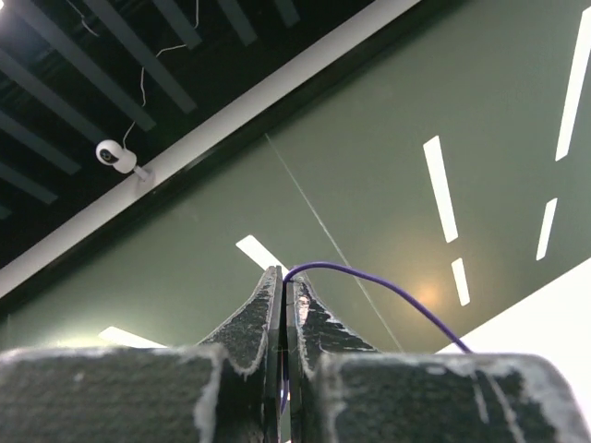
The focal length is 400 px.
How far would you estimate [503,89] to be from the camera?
113.7 cm

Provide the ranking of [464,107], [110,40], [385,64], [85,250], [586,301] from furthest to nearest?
[110,40]
[85,250]
[385,64]
[464,107]
[586,301]

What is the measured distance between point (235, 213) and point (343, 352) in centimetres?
135.9

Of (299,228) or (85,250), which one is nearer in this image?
(299,228)

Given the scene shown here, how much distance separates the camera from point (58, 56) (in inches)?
69.20

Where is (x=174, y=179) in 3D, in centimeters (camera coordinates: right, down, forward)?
(-48.9, -16.9, 160.1)

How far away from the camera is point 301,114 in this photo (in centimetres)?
145.1

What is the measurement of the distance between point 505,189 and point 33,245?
1.903m

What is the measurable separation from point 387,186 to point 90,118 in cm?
154.0

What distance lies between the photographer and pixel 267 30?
2.031 m

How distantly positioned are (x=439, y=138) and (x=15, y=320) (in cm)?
179.5

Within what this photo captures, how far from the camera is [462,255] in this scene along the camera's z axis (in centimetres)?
99.9

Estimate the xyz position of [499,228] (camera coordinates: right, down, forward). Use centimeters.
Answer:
(50.0, 1.7, 98.0)

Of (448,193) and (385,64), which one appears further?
(385,64)

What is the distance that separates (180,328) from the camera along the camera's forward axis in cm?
132.5

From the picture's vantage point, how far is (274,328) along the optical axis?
0.296ft

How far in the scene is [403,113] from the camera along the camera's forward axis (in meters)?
1.256

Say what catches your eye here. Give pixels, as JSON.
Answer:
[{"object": "purple cable", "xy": [390, 285]}]
